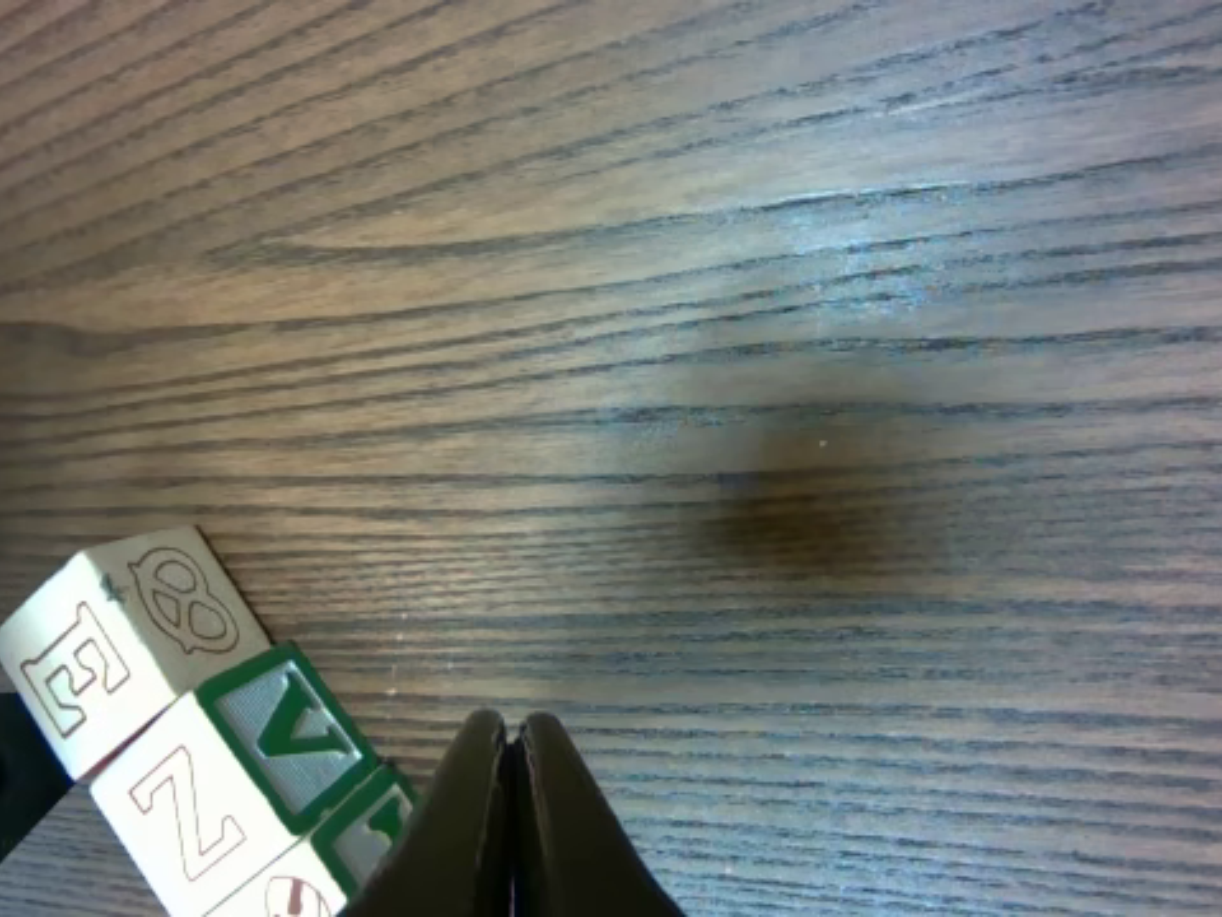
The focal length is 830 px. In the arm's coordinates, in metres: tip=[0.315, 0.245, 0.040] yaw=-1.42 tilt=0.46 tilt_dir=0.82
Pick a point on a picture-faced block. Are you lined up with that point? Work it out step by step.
Picture-faced block: pixel (133, 625)
Going straight down, the gripper lands at: (592, 639)
Offset right in the image ≈ -0.071 m
Offset up in the image ≈ 0.003 m
Image right, in the arm's axes = (cos(yaw), sin(yaw)) = (cos(-1.42), sin(-1.42)) = (0.150, -0.989)
Image up, in the arm's axes = (-sin(yaw), cos(yaw)) = (0.989, 0.150)
Move = offset right × image right + offset up × image up = -0.071 × (0.150, -0.989) + 0.003 × (0.989, 0.150) = (-0.008, 0.071) m
New position = tip + move = (0.315, 0.245) + (-0.008, 0.071) = (0.307, 0.316) m
Distance to move = √((-0.008)² + 0.071²) = 0.071 m
Lined up (within 0.02 m)? 0.071 ≥ 0.02, so no
